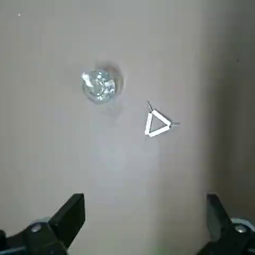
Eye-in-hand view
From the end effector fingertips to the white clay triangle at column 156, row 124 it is 38.2 cm.
